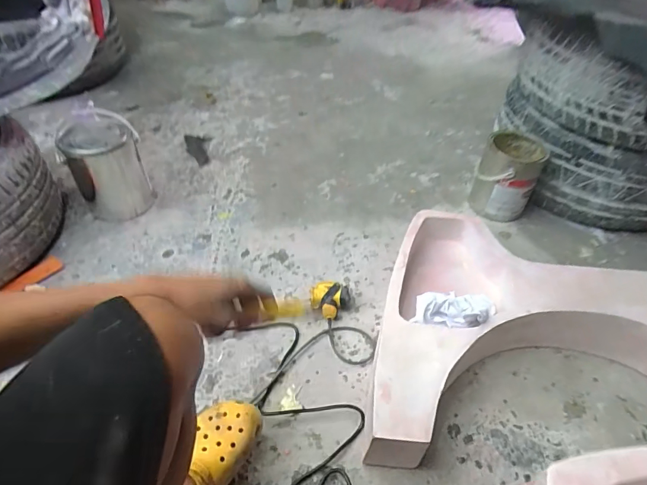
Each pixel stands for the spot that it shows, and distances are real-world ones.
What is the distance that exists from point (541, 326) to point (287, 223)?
0.691 meters

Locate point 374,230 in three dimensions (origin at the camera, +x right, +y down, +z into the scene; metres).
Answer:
(0.142, -0.033, 1.146)

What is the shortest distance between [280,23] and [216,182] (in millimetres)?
1590

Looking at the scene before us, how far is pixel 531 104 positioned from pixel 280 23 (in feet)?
5.748

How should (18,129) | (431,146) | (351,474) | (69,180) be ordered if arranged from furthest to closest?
(431,146) → (69,180) → (18,129) → (351,474)

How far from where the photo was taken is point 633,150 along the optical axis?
991mm

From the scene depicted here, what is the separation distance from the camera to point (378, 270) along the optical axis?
41.20 inches

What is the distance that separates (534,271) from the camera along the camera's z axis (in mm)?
848

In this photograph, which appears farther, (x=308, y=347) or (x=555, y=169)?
(x=555, y=169)

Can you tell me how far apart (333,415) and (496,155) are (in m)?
0.791

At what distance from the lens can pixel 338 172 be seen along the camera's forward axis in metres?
1.309

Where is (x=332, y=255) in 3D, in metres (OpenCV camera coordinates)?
(0.025, 0.035, 1.088)

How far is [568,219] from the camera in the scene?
3.877 feet

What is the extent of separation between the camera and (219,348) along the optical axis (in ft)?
2.902

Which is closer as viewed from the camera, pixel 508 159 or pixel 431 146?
pixel 508 159

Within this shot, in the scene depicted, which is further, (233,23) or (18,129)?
(233,23)

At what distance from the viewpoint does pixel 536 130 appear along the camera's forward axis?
1.156 metres

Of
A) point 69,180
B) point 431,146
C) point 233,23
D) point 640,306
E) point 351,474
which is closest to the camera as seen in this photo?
point 351,474

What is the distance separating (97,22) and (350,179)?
0.803 m

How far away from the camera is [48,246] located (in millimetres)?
1039

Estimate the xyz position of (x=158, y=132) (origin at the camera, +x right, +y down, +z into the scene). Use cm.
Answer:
(-55.5, -37.1, 146.8)

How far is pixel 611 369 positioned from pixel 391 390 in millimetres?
522

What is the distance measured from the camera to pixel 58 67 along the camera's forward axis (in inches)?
43.72
